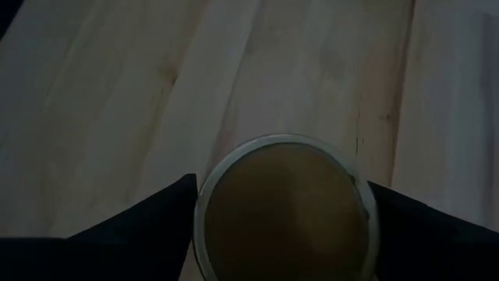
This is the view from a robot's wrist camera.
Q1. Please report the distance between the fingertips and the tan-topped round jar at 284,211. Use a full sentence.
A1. The straight-line distance between the gripper tips and the tan-topped round jar at 284,211 is 1.1 inches.

